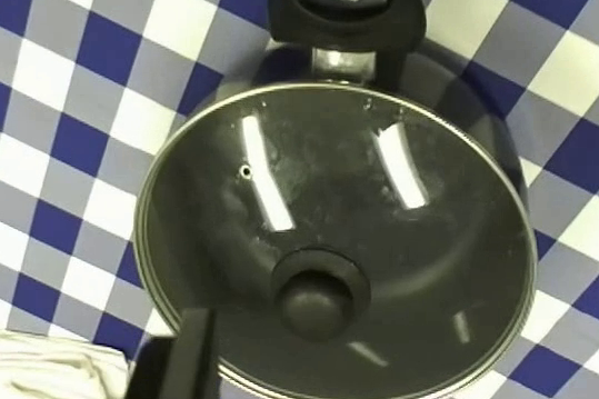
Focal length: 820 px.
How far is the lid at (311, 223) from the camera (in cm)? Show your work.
Actual size ≈ 24.2 cm
Edges: (192, 117), (480, 374)
Apparent size = √((480 - 192)² + (374 - 117)²) = 386 px
Depth = focal length · actual size / apparent size = 820 · 24.2 / 386 = 51.4 cm
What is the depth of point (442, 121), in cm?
42.4
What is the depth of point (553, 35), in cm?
49.3
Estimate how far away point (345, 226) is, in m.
0.49
